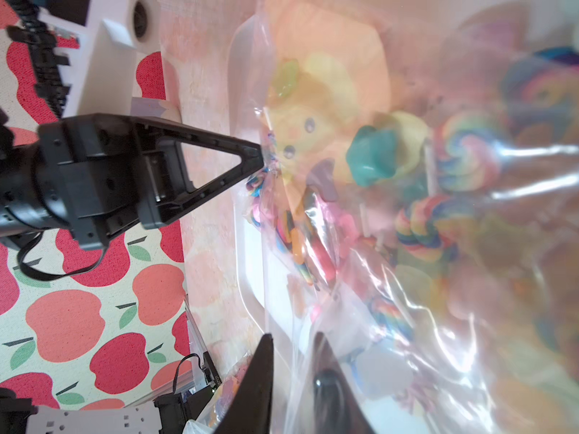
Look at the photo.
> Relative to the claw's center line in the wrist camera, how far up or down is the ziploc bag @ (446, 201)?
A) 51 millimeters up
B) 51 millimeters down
A
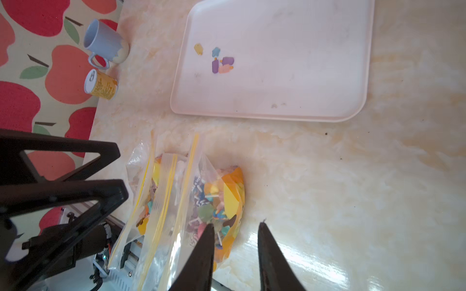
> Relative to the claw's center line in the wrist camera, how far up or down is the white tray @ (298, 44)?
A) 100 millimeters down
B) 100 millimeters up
B
